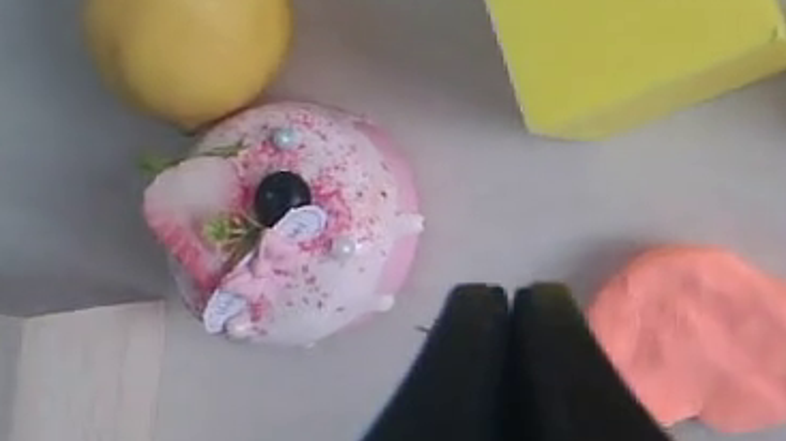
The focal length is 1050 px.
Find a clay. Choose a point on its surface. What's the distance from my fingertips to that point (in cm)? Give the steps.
Where the fingertips would meet: at (514, 366), depth: about 12.0 cm
Clay: at (724, 345), depth: about 26.8 cm
Ahead = object depth - fingertip depth = 26.8 - 12.0 = 14.8 cm
Right of the fingertips: about 5.5 cm
Down from the fingertips: about 3.6 cm
Total distance = sqrt(ahead^2 + right^2 + down^2) = sqrt(14.8^2 + 5.5^2 + 3.6^2) = 16.2 cm
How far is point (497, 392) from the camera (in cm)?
9.3
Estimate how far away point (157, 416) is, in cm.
33.8
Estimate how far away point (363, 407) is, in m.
0.32
